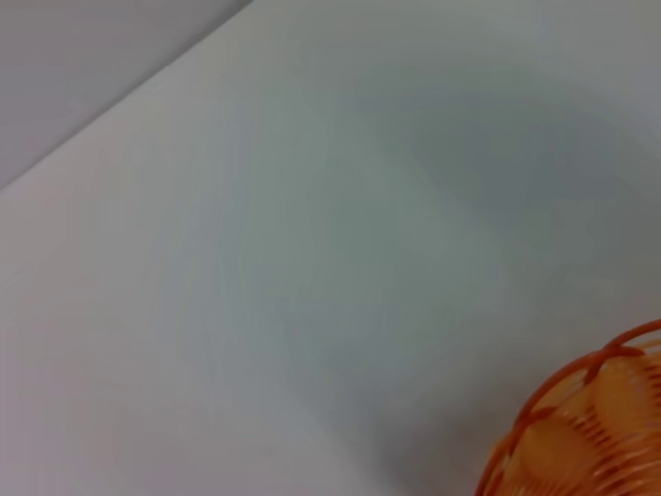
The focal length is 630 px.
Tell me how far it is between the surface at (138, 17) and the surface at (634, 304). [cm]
26.4cm
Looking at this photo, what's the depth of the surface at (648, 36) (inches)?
12.4in
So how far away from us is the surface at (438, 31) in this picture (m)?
0.329m
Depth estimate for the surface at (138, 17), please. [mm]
314mm
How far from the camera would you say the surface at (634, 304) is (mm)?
262mm
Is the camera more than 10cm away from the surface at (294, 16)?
yes
